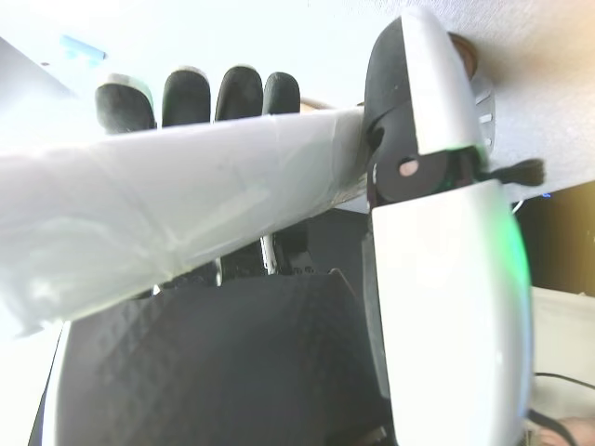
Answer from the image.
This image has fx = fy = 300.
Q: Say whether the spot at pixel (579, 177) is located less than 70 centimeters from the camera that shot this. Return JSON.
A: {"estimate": true}
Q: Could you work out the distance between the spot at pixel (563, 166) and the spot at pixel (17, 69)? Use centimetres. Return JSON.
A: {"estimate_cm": 58.2}
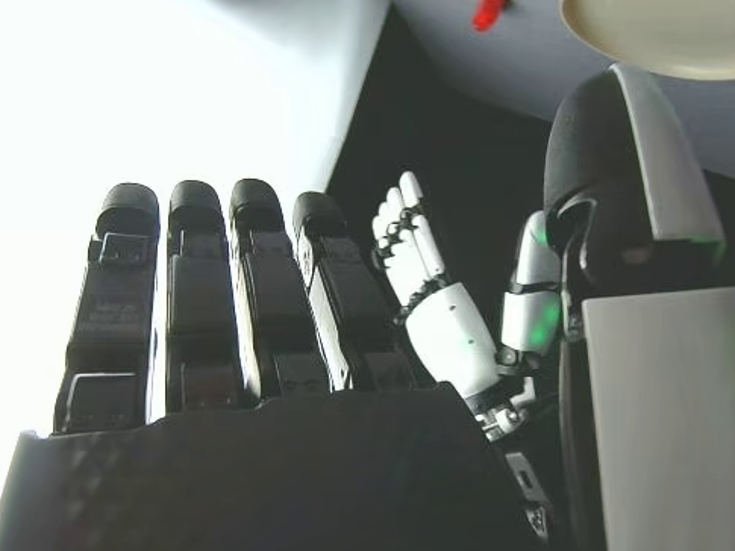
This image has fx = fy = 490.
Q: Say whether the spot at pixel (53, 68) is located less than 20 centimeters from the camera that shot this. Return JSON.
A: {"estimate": false}
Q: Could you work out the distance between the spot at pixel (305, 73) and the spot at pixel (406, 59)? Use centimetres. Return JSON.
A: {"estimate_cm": 20.4}
